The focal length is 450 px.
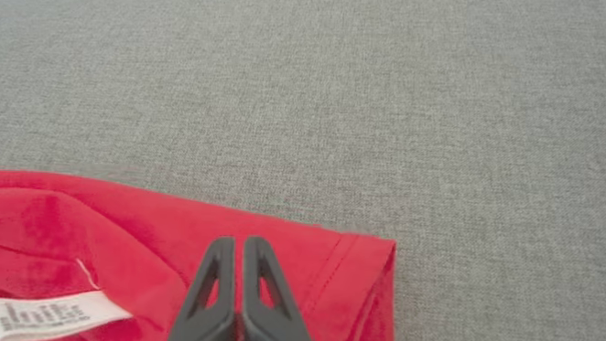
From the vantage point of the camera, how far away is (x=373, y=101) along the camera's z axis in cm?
21.4

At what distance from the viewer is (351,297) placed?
0.448 ft

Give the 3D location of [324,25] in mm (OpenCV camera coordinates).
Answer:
(11, -80, 257)

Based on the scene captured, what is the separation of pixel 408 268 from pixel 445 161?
5.1 centimetres

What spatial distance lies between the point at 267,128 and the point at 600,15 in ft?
0.62

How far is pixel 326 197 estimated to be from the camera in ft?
0.59

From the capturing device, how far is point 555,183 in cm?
18.2

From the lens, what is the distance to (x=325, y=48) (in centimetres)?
24.2

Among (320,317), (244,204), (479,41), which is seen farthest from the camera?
(479,41)

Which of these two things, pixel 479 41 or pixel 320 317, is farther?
pixel 479 41

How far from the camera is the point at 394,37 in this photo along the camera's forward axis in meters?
0.24

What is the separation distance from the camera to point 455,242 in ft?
0.55

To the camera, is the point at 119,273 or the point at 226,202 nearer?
the point at 119,273

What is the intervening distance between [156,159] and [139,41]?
0.323 ft

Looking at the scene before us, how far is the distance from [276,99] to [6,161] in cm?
13.3

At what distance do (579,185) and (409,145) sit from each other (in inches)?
2.53

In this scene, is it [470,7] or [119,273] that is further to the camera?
[470,7]

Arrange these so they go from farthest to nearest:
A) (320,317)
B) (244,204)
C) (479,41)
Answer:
(479,41) → (244,204) → (320,317)

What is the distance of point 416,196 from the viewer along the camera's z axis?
0.18m

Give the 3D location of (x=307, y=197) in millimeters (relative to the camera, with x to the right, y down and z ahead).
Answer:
(1, 11, 181)

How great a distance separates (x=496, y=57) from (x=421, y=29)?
4.1 centimetres

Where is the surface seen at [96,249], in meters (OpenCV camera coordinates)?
(-0.068, 0.026, 0.140)

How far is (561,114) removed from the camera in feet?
0.67
